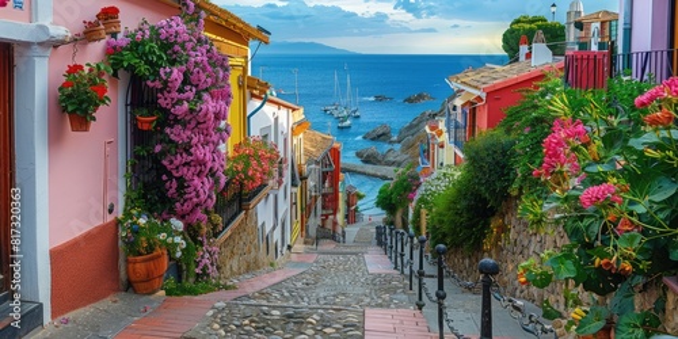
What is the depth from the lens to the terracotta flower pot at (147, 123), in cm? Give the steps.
Opposite edges: (136, 118), (156, 118)
Physical size parallel to the image plane ≈ 23.9 cm
Size in pixels = 156 − 136 = 20 px
Focal length ≈ 720 px
Depth = focal length × physical size ÷ size in pixels = 720 × 23.9 ÷ 20 = 860.4 cm
